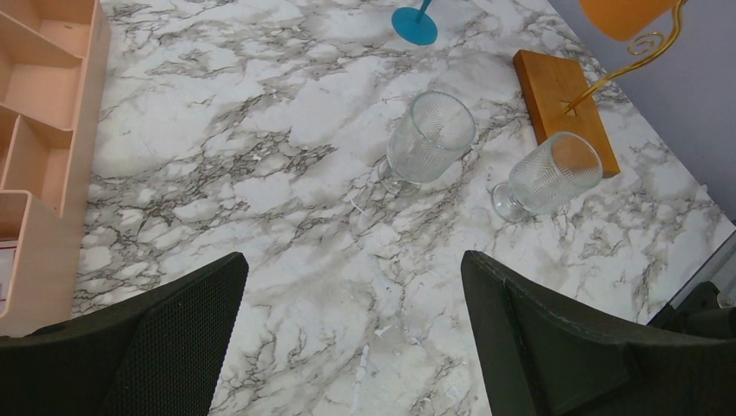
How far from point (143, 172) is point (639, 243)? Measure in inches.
~24.9 inches

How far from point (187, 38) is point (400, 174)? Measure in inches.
~11.8 inches

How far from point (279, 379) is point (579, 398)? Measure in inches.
~12.1 inches

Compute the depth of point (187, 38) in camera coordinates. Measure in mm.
Maybe 437 millimeters.

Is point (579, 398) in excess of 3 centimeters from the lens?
Yep

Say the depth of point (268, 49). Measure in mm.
It's 466 millimeters away.

